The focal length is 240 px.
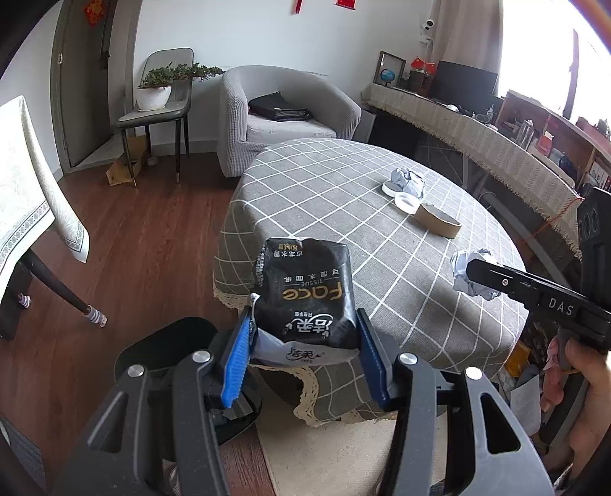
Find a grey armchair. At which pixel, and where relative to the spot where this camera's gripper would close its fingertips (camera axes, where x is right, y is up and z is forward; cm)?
(290, 131), offset (-6.6, 62.0, 89.2)

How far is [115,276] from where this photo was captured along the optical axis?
26.90 inches

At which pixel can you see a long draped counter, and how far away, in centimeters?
(477, 140), 73.9 centimeters

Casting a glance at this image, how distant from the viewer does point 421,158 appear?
1.596 metres

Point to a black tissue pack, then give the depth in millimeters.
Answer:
(305, 301), 114 millimeters

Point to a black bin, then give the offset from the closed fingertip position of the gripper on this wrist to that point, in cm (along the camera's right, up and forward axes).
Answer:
[164,347], offset (-26.8, -14.8, 23.8)

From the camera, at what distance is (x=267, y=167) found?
0.995 ft

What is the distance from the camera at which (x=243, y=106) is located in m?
0.840

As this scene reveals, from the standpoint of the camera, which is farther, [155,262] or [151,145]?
[151,145]

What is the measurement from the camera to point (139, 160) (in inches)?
46.10

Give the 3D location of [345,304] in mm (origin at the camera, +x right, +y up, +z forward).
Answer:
(20, -25, 113)

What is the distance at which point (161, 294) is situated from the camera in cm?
68.7

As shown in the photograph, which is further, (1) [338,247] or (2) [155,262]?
(2) [155,262]

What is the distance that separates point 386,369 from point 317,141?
43.5 cm

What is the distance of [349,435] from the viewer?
480 mm

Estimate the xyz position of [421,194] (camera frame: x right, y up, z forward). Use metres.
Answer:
(0.175, 0.088, 0.311)

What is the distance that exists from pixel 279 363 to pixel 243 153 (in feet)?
3.553

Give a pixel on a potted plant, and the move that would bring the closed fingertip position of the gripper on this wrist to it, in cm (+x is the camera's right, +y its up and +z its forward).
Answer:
[156, 95], offset (-80.3, 89.6, 74.5)

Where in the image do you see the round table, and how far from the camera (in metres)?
(325, 213), 0.249 metres

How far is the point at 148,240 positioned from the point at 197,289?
0.367m

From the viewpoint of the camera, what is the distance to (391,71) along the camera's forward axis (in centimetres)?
127.5

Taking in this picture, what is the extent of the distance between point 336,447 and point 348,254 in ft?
1.965

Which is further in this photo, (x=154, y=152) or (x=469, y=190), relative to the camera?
(x=154, y=152)
